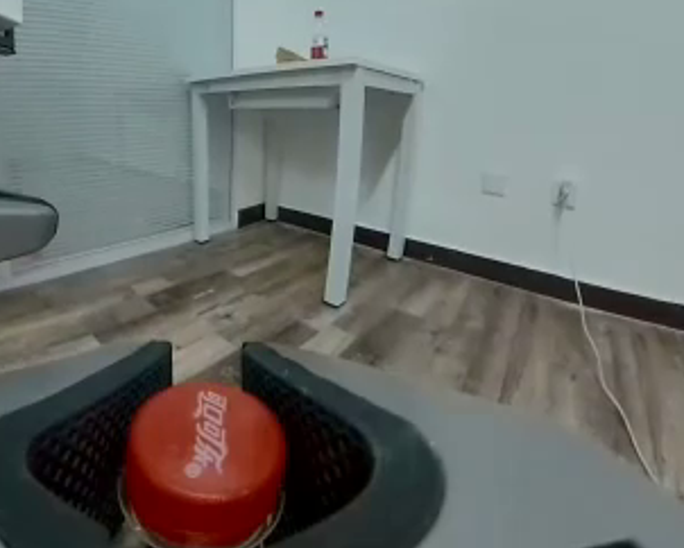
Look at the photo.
- From the camera's point of view, is the white four-legged table @ 306,84 or the spot at 354,53 farther away?
- The spot at 354,53.
- need distance the spot at 57,236 to the small red-capped bottle @ 322,35
Report lengths in centimeters.
- 126.5 centimetres.
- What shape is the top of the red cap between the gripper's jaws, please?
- Round.
- how far is it the spot at 347,209 to the white four-legged table @ 306,84
Report lengths in centimeters.
- 39.7 centimetres.
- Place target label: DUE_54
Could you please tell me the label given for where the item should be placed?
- DUE_54
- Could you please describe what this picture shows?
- A gripper holds a bottle with a red cap in a room with a wood-look floor, a white table against a white wall, and a cord plugged into an outlet.
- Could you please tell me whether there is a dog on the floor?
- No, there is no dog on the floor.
